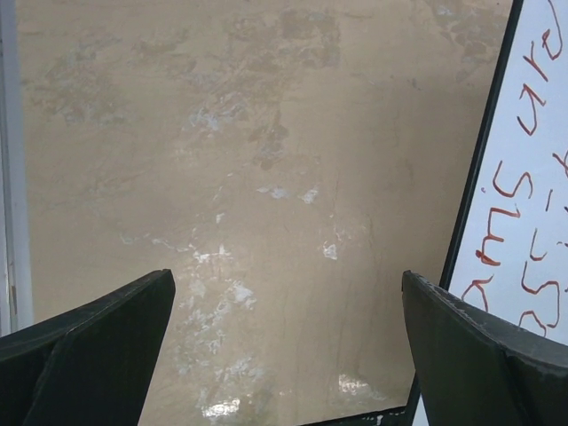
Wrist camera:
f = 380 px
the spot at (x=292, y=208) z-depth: 0.441 m
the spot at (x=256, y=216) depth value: 0.440 m
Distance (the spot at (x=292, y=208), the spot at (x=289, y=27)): 0.228 m
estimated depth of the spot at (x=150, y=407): 0.415 m
